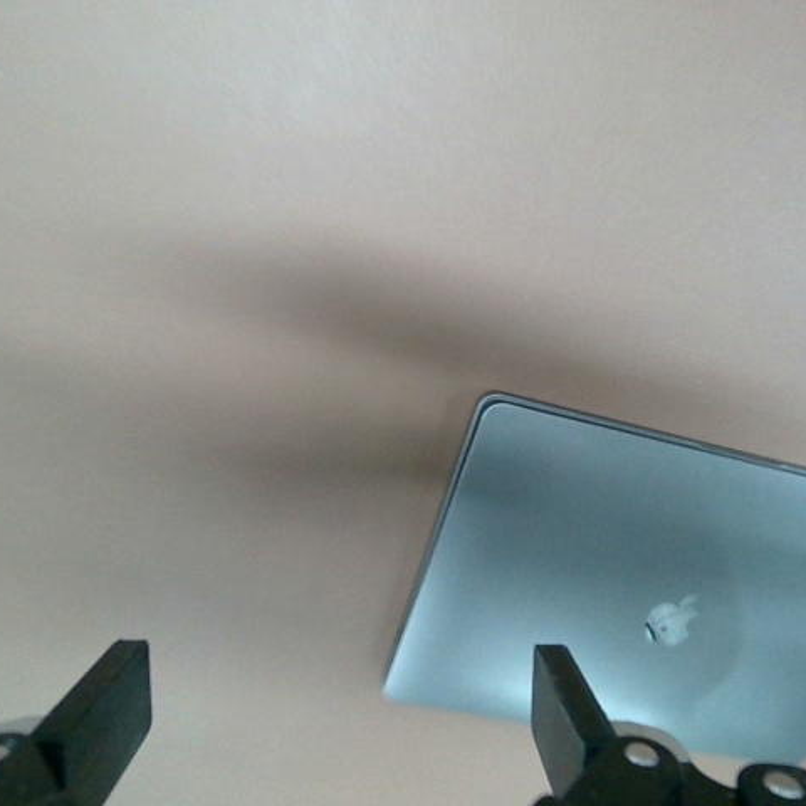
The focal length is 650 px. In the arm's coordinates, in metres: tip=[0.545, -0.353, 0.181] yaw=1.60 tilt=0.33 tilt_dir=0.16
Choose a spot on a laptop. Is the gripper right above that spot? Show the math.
Laptop: at (664, 588)
Where the gripper would land: (347, 384)
Gap right in the picture ≈ 0.184 m
Gap up in the picture ≈ -0.132 m
Picture right, in the arm's axes = (cos(yaw), sin(yaw)) = (cos(1.60), sin(1.60)) = (-0.029, 1.000)
Picture up, in the arm's axes = (-sin(yaw), cos(yaw)) = (-1.000, -0.029)
Move = gap right × picture right + gap up × picture up = 0.184 × (-0.029, 1.000) + (-0.132) × (-1.000, -0.029) = (0.127, 0.188) m
Goal = tip + move = (0.545, -0.353) + (0.127, 0.188) = (0.672, -0.165) m
Distance to move = √(0.127² + 0.188²) = 0.227 m
Lined up (within 0.02 m)? 0.227 ≥ 0.02, so no
